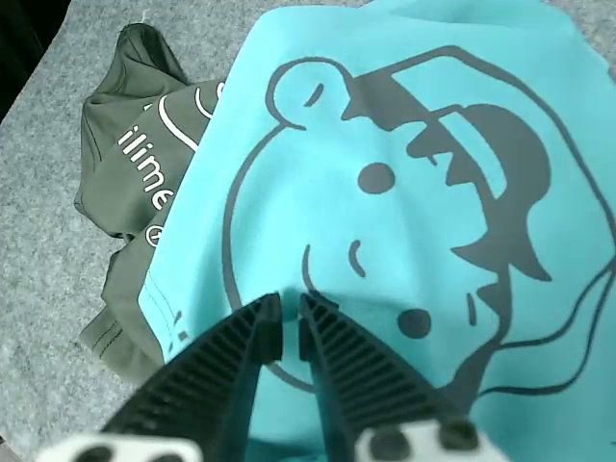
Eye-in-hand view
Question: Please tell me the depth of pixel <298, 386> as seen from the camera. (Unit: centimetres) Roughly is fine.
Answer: 12 centimetres.

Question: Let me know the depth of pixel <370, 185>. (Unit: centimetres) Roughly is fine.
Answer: 13 centimetres.

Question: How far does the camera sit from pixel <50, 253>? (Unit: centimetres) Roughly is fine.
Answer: 29 centimetres.

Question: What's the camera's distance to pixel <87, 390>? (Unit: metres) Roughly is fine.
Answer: 0.27 metres.

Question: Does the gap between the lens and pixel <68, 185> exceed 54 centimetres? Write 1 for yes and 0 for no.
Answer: 0

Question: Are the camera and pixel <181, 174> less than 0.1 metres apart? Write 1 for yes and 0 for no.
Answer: 0

